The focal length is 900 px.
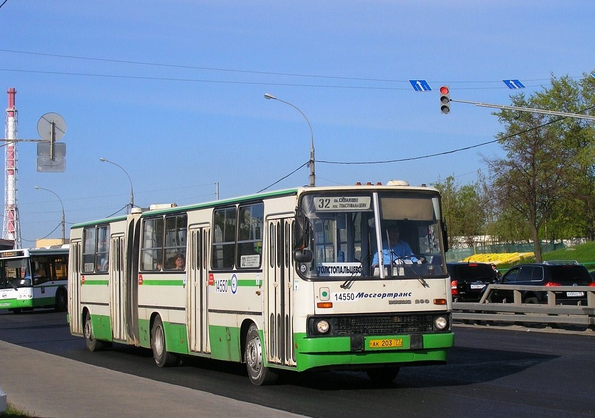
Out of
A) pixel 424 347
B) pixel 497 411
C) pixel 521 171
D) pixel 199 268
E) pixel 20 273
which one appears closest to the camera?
pixel 497 411

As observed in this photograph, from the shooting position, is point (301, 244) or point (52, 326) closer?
point (301, 244)

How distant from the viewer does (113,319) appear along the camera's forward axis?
62.8 feet

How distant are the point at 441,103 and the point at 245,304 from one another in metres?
18.3

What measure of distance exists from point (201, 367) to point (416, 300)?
5.84m

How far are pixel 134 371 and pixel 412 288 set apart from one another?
20.4ft

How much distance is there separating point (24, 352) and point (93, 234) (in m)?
3.60

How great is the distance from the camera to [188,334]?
1538cm

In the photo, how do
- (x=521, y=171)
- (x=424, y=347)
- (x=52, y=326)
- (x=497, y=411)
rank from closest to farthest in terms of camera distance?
(x=497, y=411)
(x=424, y=347)
(x=52, y=326)
(x=521, y=171)

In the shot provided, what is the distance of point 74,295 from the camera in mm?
21969

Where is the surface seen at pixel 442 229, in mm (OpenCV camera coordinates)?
(1989, 283, 12305)

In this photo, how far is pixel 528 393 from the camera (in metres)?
11.5

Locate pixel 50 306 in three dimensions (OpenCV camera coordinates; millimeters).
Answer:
(-11476, 4519, 41688)

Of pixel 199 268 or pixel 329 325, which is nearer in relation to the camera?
pixel 329 325

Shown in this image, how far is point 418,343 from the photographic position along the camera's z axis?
38.6ft

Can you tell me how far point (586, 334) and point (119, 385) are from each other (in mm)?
13294

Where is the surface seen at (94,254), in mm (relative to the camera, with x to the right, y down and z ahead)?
(-4696, 1048, 20719)

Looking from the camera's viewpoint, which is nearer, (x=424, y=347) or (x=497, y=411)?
(x=497, y=411)

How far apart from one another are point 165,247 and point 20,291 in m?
25.8

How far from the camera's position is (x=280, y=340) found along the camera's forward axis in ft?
39.7

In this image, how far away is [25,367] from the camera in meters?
15.1

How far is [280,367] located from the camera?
12.1 m

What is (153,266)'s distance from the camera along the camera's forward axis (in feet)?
55.9
